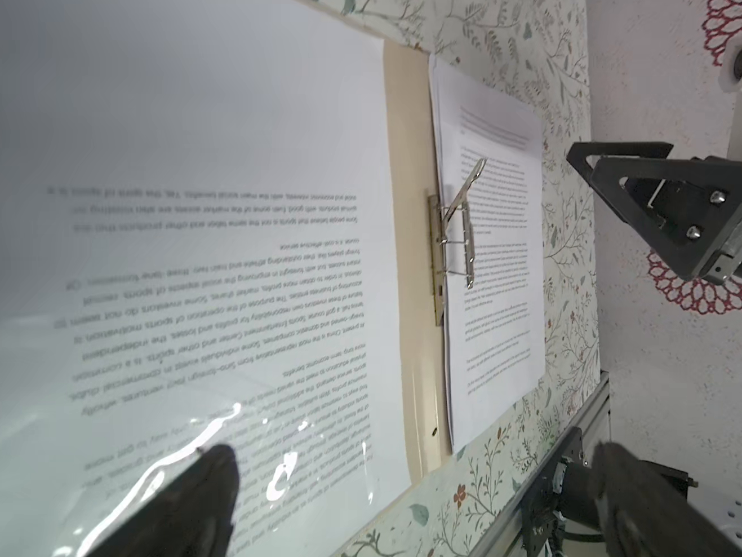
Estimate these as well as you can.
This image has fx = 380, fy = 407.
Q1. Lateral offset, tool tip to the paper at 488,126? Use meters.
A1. 0.072 m to the right

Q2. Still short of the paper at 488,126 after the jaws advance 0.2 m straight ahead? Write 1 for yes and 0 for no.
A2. 1

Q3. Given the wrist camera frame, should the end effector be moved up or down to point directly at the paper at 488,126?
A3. up

